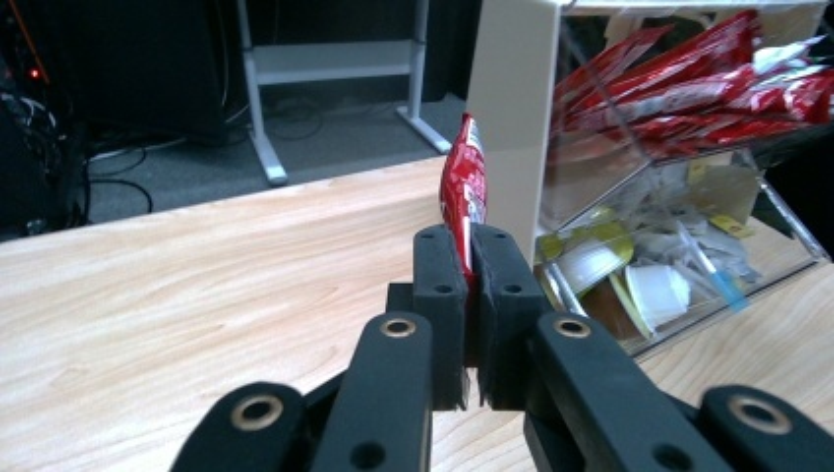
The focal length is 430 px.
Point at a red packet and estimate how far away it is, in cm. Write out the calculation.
Location: (465, 174)
Edges: (441, 203), (484, 203)
Size in the image = 484 - 441 = 43 px
Real size: about 1.3 cm
Distance = focal length * real size / size in the image = 430 * 1.3 / 43 = 13.0 cm
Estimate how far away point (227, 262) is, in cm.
39.7
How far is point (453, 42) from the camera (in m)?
2.314
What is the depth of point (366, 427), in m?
0.051
